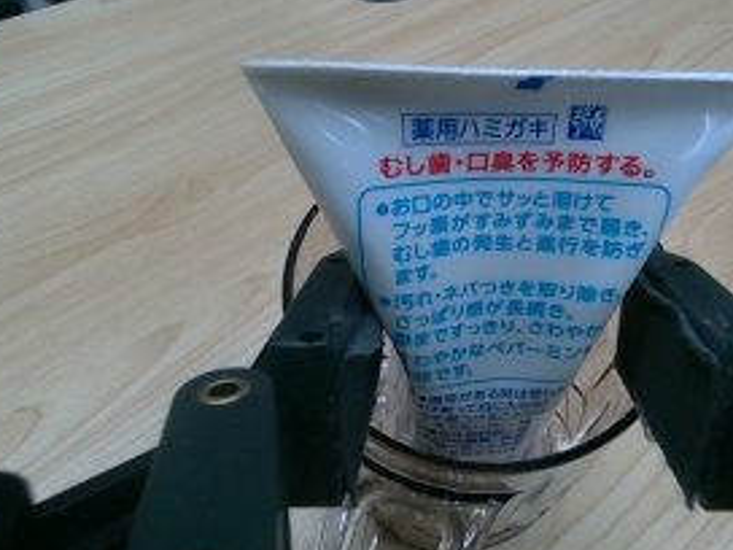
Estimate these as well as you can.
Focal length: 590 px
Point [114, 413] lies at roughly 0.210 meters from the camera.
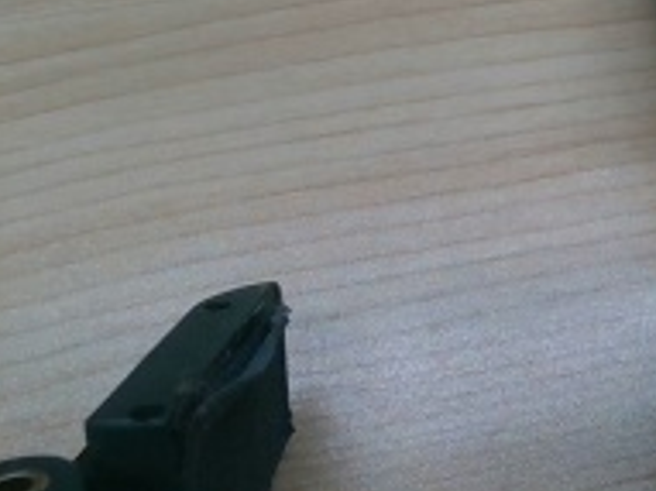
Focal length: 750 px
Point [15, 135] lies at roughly 0.146 meters from the camera.
